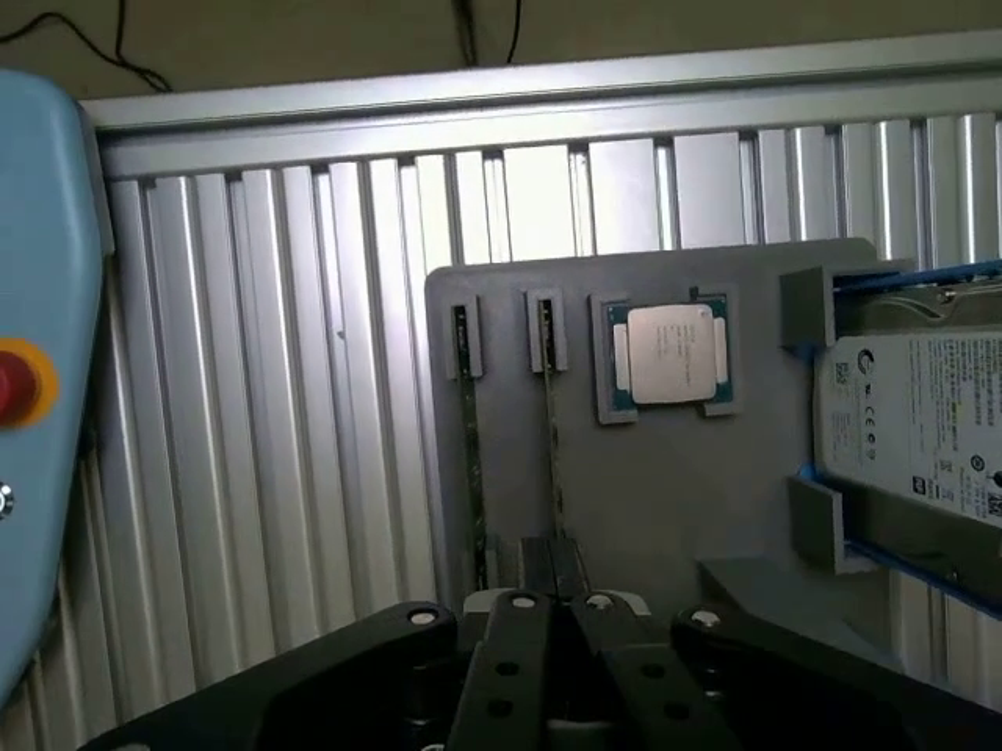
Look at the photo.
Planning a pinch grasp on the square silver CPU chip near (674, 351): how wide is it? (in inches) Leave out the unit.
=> 1.5
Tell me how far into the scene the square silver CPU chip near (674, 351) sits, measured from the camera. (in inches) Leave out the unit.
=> 10.5
